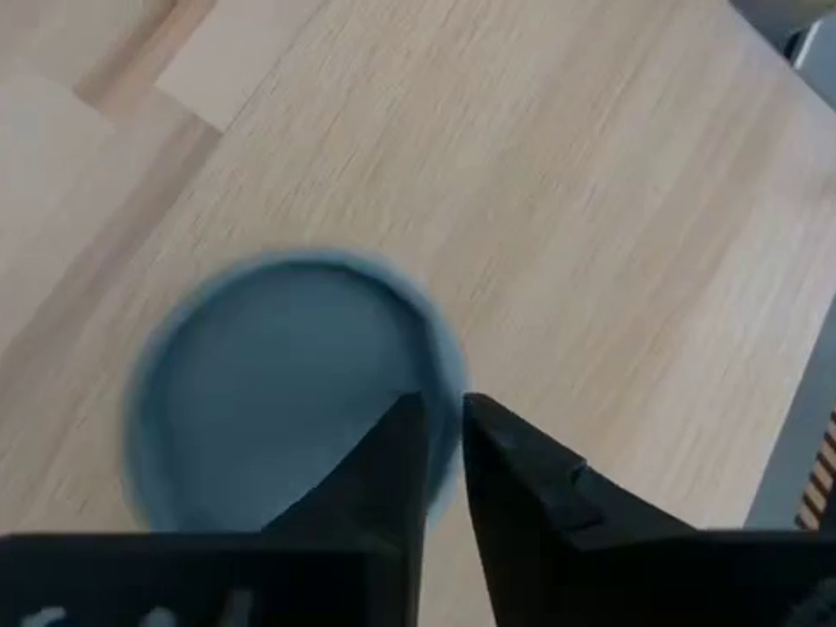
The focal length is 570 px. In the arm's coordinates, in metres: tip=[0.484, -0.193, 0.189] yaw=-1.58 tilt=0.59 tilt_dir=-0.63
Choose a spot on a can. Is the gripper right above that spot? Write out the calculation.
Can: at (286, 377)
Going straight down, the gripper lands at: (383, 404)
Error right in the image ≈ -0.028 m
Error up in the image ≈ 0.008 m
Image right, in the arm's axes = (cos(yaw), sin(yaw)) = (cos(-1.58), sin(-1.58)) = (-0.009, -1.000)
Image up, in the arm's axes = (-sin(yaw), cos(yaw)) = (1.000, -0.009)
Move = error right * image right + error up * image up = -0.028 * (-0.009, -1.000) + 0.008 * (1.000, -0.009) = (0.008, 0.028) m
New position = tip + move = (0.484, -0.193) + (0.008, 0.028) = (0.492, -0.165) m
Distance to move = sqrt(0.008^2 + 0.028^2) = 0.029 m
Lined up (within 0.02 m)? 0.029 >= 0.02, so no
